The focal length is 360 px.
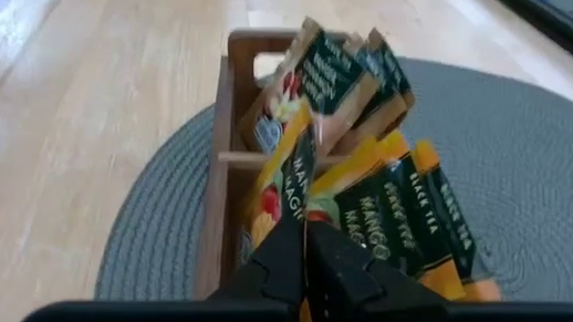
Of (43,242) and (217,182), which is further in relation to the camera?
(43,242)

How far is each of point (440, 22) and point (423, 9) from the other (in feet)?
0.104

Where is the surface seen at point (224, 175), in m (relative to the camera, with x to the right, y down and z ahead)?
(-0.025, 0.006, 0.139)

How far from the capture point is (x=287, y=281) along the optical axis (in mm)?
65

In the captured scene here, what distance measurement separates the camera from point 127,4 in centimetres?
35.3

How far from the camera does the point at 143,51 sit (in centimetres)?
29.6

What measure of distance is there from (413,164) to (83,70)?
0.845 ft

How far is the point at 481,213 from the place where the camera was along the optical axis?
8.05 inches

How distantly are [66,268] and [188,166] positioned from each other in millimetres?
81

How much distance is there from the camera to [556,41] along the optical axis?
14.50 inches

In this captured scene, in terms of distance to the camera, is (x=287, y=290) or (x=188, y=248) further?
(x=188, y=248)

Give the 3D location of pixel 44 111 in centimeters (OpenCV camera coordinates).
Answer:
(-16.3, -3.4, 23.2)

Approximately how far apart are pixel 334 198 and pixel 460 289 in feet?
0.157

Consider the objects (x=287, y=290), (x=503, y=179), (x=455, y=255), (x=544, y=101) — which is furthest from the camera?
(x=544, y=101)

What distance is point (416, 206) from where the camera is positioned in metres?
0.117

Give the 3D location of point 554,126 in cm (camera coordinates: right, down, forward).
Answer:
(19.2, -2.5, 26.8)

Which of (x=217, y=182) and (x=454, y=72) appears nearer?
(x=217, y=182)

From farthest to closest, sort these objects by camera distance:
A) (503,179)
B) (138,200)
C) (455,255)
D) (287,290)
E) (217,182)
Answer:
(503,179), (138,200), (217,182), (455,255), (287,290)

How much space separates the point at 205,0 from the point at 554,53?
1.139 feet

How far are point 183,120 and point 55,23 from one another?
0.618 feet

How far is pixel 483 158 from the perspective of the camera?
0.775 ft

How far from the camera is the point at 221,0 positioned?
380mm

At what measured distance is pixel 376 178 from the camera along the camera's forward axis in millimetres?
126
